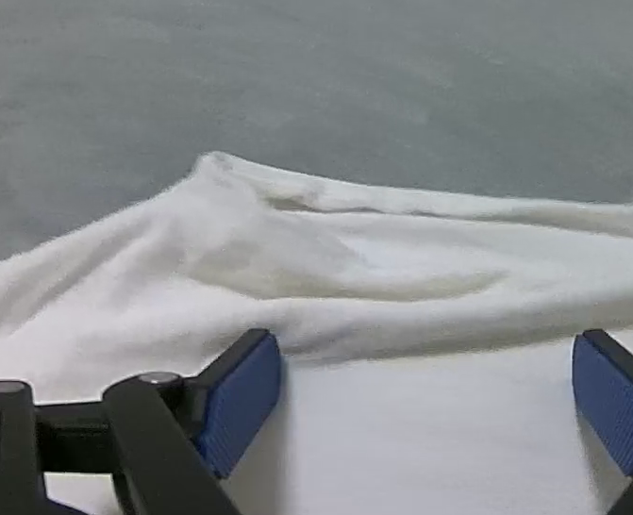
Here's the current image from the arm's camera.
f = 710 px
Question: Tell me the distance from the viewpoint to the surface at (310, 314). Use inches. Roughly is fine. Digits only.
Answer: 7

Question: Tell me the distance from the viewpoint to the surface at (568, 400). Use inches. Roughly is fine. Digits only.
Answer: 6

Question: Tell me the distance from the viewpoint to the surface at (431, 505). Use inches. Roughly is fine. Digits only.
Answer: 6

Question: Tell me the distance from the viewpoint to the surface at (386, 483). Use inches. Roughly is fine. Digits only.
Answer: 6

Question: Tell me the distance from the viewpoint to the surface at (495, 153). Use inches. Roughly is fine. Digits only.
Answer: 8

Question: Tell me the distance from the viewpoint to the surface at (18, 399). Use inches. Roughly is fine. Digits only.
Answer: 4

